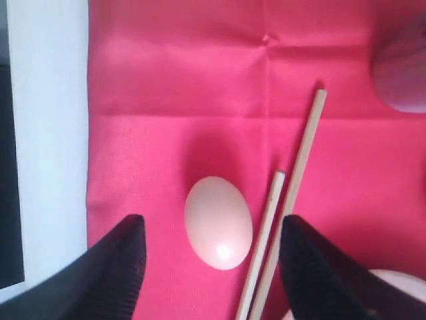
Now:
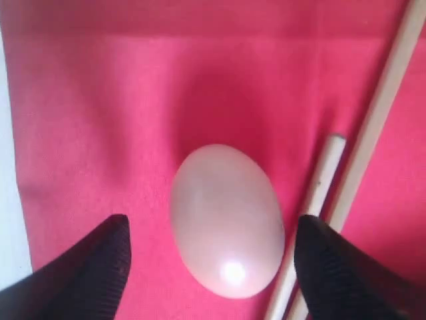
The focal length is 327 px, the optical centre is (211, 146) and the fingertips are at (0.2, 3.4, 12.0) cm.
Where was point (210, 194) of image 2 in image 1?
[210, 206]
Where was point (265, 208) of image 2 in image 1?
[242, 214]
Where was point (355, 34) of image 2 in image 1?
[286, 116]
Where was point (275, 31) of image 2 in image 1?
[243, 113]
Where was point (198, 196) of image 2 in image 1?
[202, 207]
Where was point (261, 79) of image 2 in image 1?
[236, 139]
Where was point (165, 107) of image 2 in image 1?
[181, 155]
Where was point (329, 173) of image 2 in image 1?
[277, 194]
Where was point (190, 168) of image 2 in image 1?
[197, 190]
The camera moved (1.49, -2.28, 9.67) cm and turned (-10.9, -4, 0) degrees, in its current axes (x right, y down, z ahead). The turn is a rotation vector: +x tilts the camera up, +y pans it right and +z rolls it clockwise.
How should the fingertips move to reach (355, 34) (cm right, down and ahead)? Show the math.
In image 1: (286, 116)
Lens distortion: small
Without the rotation = (286, 116) rotated by (10.9, 4, 0) degrees = (314, 50)
Parallax in x = 314 − 355 = -41 px
Pixels from centre = 314 − 211 = 103 px
Depth = (focal length × move right − pixels from centre × move ahead) ÷ parallax = (327 × 1.49 − 103 × 9.67) ÷ (-41) = (487.23 − 996.01) ÷ (-41) = -508.78 ÷ (-41) = 12.4 cm
Right of the camera = (x − centre x) × depth ÷ focal length = (355 − 211) × 12.4 ÷ 327 = 5.5 cm
Down from the camera = (y − centre y) × depth ÷ focal length = (34 − 146) × 12.4 ÷ 327 = -4.2 cm
From the fingertips = (right, down, depth) − fingertips = (5.5, -4.2, 12.4) − (0.2, 3.4, 12.0) = (5.3, -7.6, 0.4) cm
If I closed now, would that point be between the fingertips? no
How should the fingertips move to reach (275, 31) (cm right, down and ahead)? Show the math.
In image 1: (243, 113)
Lens distortion: small
Without the rotation = (243, 113) rotated by (10.9, 4, 0) degrees = (268, 47)
Parallax in y = 47 − 31 = 16 px
Pixels from centre = 47 − 146 = -99 px
Depth = (focal length × move down − pixels from centre × move ahead) ÷ parallax = (327 × (-2.28) − (-99) × 9.67) ÷ 16 = (-745.56 − (-957.33)) ÷ 16 = 211.77 ÷ 16 = 13.2 cm
Right of the camera = (x − centre x) × depth ÷ focal length = (275 − 211) × 13.2 ÷ 327 = 2.6 cm
Down from the camera = (y − centre y) × depth ÷ focal length = (31 − 146) × 13.2 ÷ 327 = -4.6 cm
From the fingertips = (right, down, depth) − fingertips = (2.6, -4.6, 13.2) − (0.2, 3.4, 12.0) = (2.4, -8.0, 1.2) cm
If I closed now, would that point be between the fingertips? no
